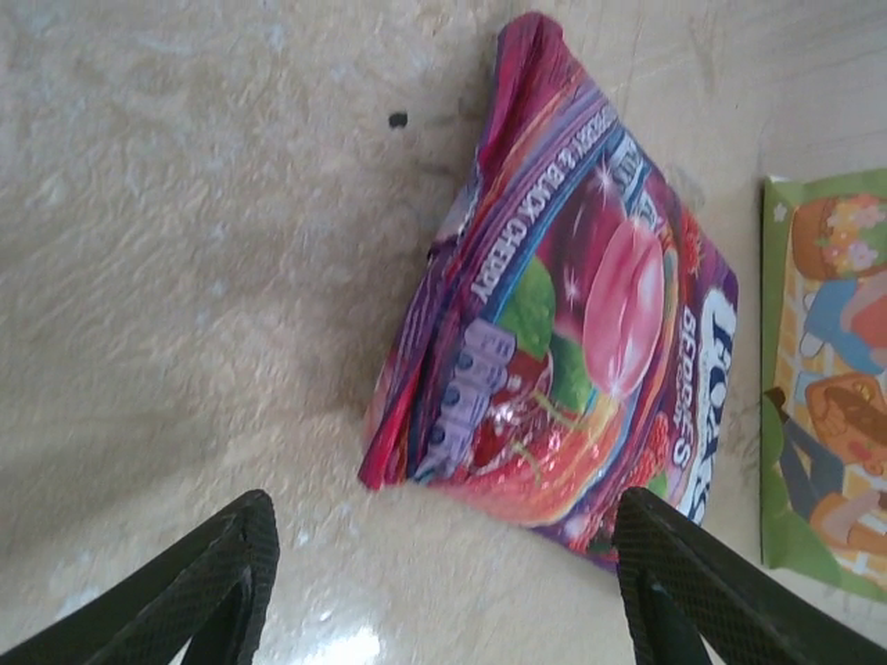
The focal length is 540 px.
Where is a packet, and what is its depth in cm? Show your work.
Pixel: (823, 317)
Edges: (823, 180), (823, 581)
Apparent size = 581 - 180 = 401 px
Actual size: about 19.6 cm
Distance = focal length * actual size / apparent size = 540 * 19.6 / 401 = 26.4 cm
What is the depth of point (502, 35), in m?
0.15
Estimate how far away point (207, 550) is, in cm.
7.2
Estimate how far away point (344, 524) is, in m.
0.13
